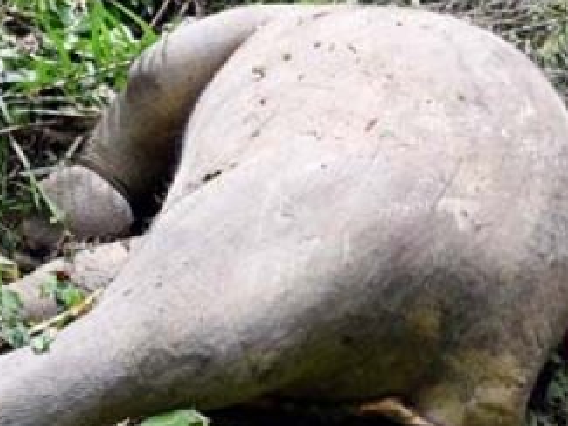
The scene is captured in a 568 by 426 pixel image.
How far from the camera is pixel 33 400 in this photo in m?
3.05

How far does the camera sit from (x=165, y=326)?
3156mm

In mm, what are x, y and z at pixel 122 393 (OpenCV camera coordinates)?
(-348, 391, 3109)

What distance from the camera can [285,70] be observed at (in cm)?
403

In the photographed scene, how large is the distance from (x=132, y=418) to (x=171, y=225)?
50 cm

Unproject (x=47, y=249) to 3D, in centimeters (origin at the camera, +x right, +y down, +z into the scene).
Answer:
(-75, 11, 458)

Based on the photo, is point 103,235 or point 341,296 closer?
point 341,296

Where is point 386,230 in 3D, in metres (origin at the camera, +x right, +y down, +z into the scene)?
(0.24, 0.04, 3.25)

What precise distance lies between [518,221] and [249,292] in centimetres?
76

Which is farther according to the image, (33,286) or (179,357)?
(33,286)

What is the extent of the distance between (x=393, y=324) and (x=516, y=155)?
2.16 feet

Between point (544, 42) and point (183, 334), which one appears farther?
point (544, 42)

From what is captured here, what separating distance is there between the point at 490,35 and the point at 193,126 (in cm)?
95

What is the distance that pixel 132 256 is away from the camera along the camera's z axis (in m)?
3.45

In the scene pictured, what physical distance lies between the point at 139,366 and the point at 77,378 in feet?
0.44

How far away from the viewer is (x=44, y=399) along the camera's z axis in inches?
120

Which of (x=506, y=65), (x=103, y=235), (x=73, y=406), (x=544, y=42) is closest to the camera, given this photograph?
(x=73, y=406)

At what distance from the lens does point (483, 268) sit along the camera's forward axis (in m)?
3.37

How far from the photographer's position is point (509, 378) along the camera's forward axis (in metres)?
3.41

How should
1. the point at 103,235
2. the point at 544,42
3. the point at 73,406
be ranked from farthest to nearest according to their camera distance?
1. the point at 544,42
2. the point at 103,235
3. the point at 73,406

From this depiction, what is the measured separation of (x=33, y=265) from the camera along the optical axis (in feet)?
14.7

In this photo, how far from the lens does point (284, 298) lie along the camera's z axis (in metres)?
3.15

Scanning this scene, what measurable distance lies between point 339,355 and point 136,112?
5.68 feet
